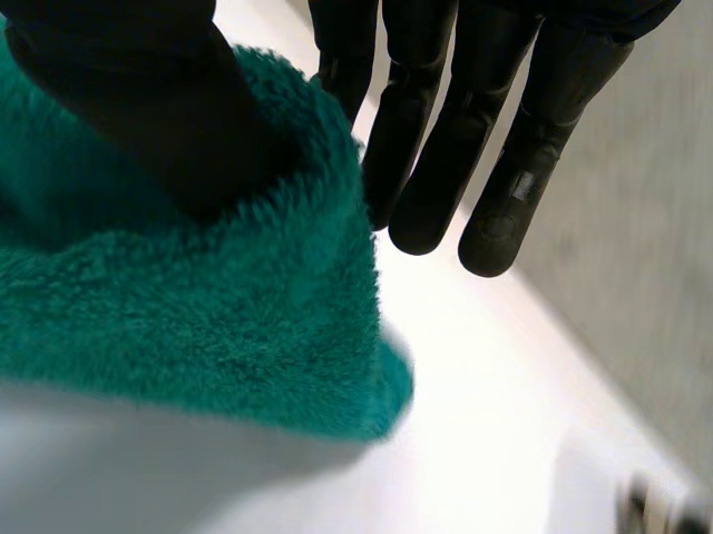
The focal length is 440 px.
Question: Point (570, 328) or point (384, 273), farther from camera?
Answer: point (570, 328)

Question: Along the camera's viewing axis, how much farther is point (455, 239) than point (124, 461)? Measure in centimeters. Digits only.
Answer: 38.0

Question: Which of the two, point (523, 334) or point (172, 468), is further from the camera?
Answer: point (523, 334)

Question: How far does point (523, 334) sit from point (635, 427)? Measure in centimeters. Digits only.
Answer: 19.8

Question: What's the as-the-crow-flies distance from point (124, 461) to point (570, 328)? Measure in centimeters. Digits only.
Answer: 58.2

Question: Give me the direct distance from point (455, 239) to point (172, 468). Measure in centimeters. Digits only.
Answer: 43.2

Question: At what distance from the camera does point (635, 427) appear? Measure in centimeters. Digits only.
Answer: 51.8

